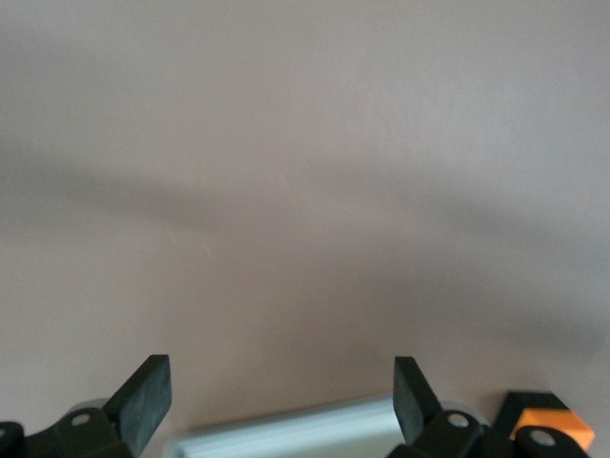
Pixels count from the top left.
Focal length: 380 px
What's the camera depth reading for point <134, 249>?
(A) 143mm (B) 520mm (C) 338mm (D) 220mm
(C) 338mm
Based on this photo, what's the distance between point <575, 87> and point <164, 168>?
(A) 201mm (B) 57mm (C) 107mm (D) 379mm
(D) 379mm
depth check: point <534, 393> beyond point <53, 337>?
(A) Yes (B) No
(A) Yes
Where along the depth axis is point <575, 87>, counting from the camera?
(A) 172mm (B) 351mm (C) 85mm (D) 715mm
(B) 351mm
